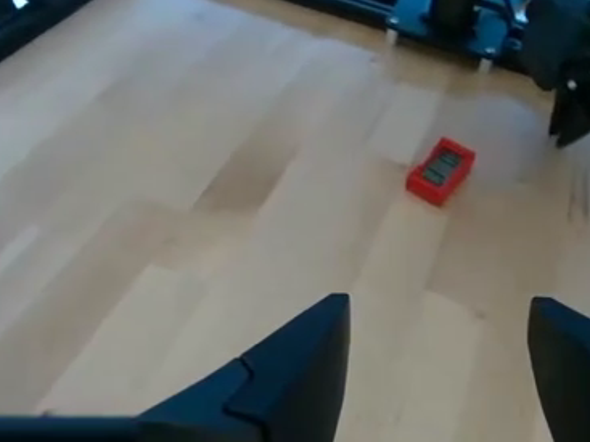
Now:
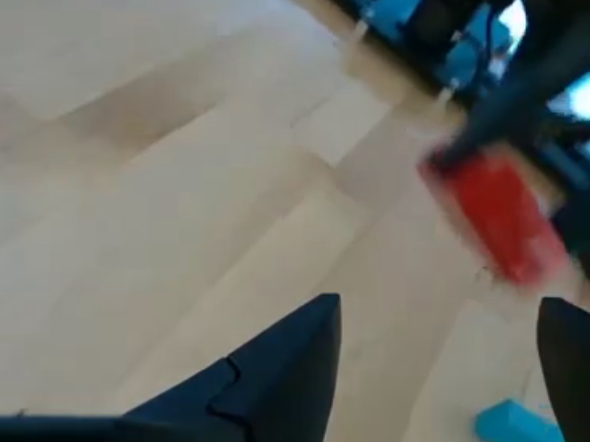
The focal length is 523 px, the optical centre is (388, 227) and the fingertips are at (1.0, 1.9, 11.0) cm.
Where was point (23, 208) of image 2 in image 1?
[196, 280]
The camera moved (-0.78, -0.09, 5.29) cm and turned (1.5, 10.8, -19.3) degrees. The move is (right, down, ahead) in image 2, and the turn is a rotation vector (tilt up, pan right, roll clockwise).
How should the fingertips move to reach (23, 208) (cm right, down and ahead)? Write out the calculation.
In image 1: (196, 280)
Lens distortion: too large to triangulate
Depth by eye ≈ 27.5 cm
Right of the camera ≈ -19.5 cm
Down from the camera ≈ -1.0 cm
Offset = (right, down, depth) − fingertips = (-19.5, -1.0, 27.5) − (1.0, 1.9, 11.0) = (-20.5, -2.9, 16.5) cm
Would closing now pinch that exact spot? no
